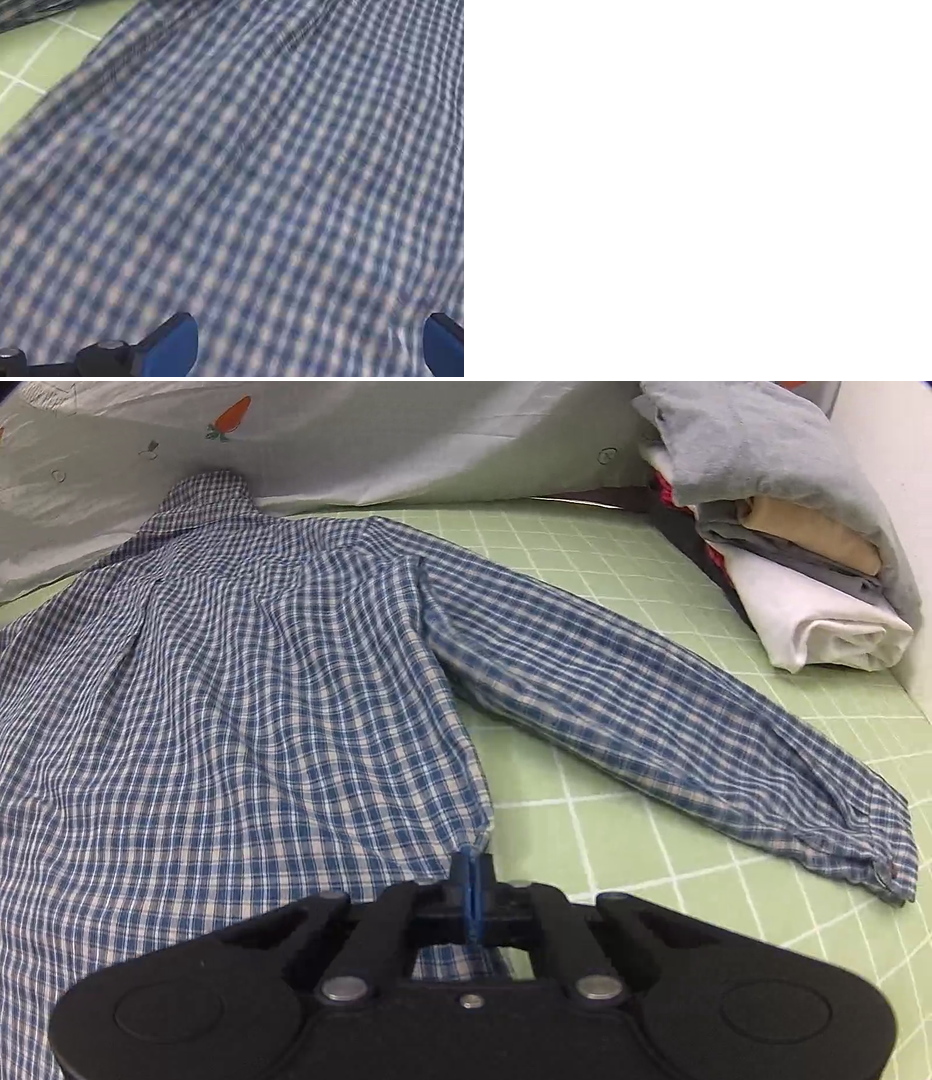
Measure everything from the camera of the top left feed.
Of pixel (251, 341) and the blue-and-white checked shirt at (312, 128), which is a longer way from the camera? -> the blue-and-white checked shirt at (312, 128)
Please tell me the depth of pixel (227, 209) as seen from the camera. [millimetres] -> approximately 236 mm
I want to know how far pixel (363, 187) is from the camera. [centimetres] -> approximately 25.6 cm
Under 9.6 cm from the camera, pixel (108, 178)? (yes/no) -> no
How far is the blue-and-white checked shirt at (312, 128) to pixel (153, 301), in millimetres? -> approximately 131 mm
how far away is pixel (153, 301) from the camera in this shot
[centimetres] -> approximately 20.9 cm
